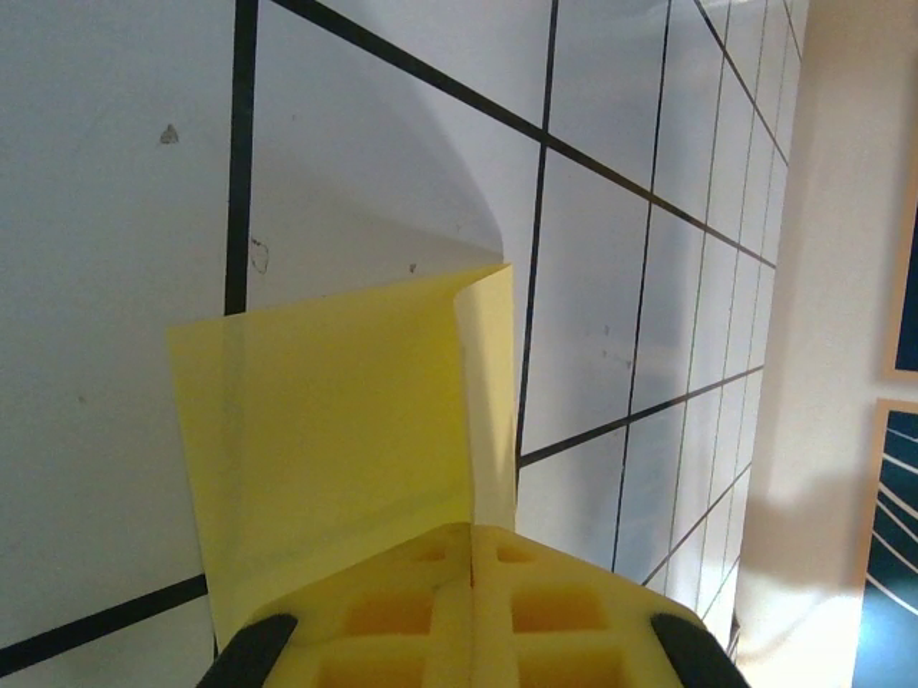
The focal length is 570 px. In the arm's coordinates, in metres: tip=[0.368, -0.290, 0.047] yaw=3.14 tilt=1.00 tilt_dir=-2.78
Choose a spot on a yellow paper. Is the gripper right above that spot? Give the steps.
Yellow paper: pixel (339, 414)
Where the gripper would land: (320, 501)
Error right in the image ≈ 0.005 m
Error up in the image ≈ 0.017 m
Image right, in the arm's axes = (cos(yaw), sin(yaw)) = (cos(3.14), sin(3.14)) = (-1.000, 0.002)
Image up, in the arm's axes = (-sin(yaw), cos(yaw)) = (-0.002, -1.000)
Move = error right × image right + error up × image up = 0.005 × (-1.000, 0.002) + 0.017 × (-0.002, -1.000) = (-0.005, -0.017) m
Goal = tip + move = (0.368, -0.290) + (-0.005, -0.017) = (0.363, -0.307) m
Length of the move = √((-0.005)² + (-0.017)²) = 0.018 m
Lined up (within 0.02 m)? 0.018 < 0.02, so yes
